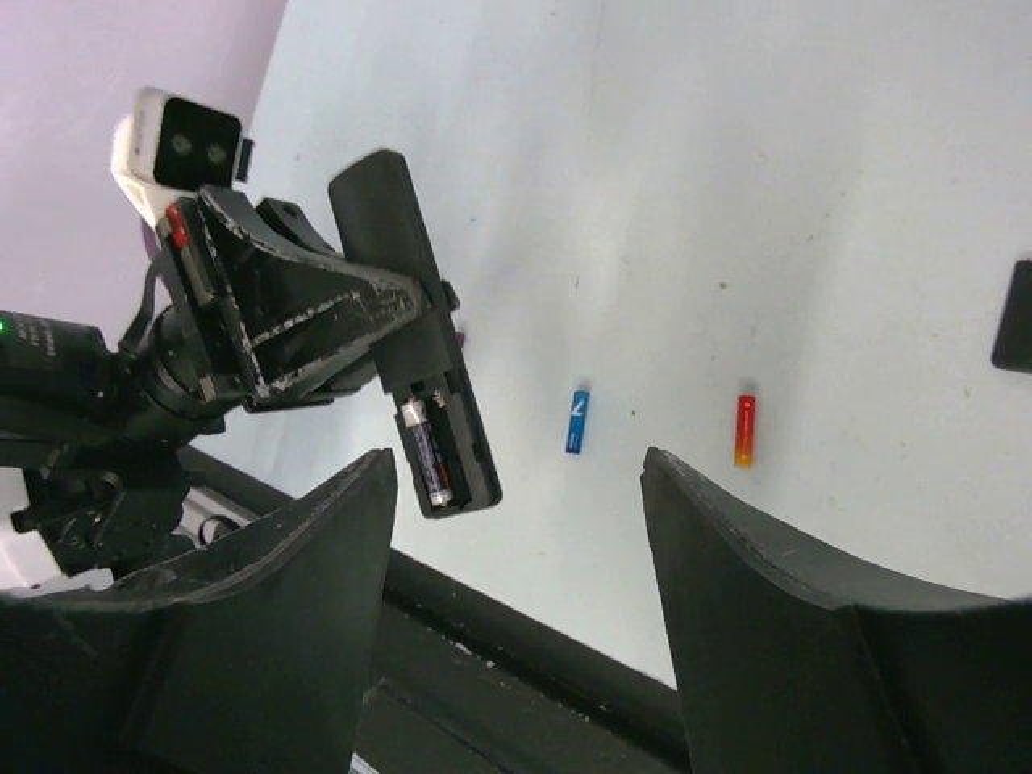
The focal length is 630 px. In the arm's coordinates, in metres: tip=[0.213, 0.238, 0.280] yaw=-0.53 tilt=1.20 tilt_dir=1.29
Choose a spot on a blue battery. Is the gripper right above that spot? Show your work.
Blue battery: pixel (578, 411)
Spot straight below the gripper: (770, 508)
Gap right in the image ≈ -0.117 m
Gap up in the image ≈ 0.068 m
Image right, in the arm's axes = (cos(yaw), sin(yaw)) = (cos(-0.53), sin(-0.53)) = (0.863, -0.506)
Image up, in the arm's axes = (-sin(yaw), cos(yaw)) = (0.506, 0.863)
Move = gap right × image right + gap up × image up = -0.117 × (0.863, -0.506) + 0.068 × (0.506, 0.863) = (-0.067, 0.118) m
New position = tip + move = (0.213, 0.238) + (-0.067, 0.118) = (0.146, 0.356) m
Length of the move = √((-0.067)² + 0.118²) = 0.136 m
Lined up (within 0.02 m)? 0.136 ≥ 0.02, so no
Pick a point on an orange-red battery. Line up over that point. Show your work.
Orange-red battery: pixel (747, 402)
Spot straight below the gripper: (770, 508)
Gap right in the image ≈ -0.005 m
Gap up in the image ≈ 0.062 m
Image right, in the arm's axes = (cos(yaw), sin(yaw)) = (cos(-0.53), sin(-0.53)) = (0.863, -0.506)
Image up, in the arm's axes = (-sin(yaw), cos(yaw)) = (0.506, 0.863)
Move = gap right × image right + gap up × image up = -0.005 × (0.863, -0.506) + 0.062 × (0.506, 0.863) = (0.027, 0.056) m
New position = tip + move = (0.213, 0.238) + (0.027, 0.056) = (0.240, 0.294) m
Length of the move = √(0.027² + 0.056²) = 0.062 m
Lined up to begin with (within 0.02 m)? 0.062 ≥ 0.02, so no
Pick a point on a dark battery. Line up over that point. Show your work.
Dark battery: pixel (413, 410)
Spot straight below the gripper: (770, 508)
Gap right in the image ≈ -0.088 m
Gap up in the image ≈ 0.033 m
Image right, in the arm's axes = (cos(yaw), sin(yaw)) = (cos(-0.53), sin(-0.53)) = (0.863, -0.506)
Image up, in the arm's axes = (-sin(yaw), cos(yaw)) = (0.506, 0.863)
Move = gap right × image right + gap up × image up = -0.088 × (0.863, -0.506) + 0.033 × (0.506, 0.863) = (-0.059, 0.073) m
New position = tip + move = (0.213, 0.238) + (-0.059, 0.073) = (0.154, 0.311) m
Length of the move = √((-0.059)² + 0.073²) = 0.094 m
Lined up to begin with (within 0.02 m)? 0.094 ≥ 0.02, so no
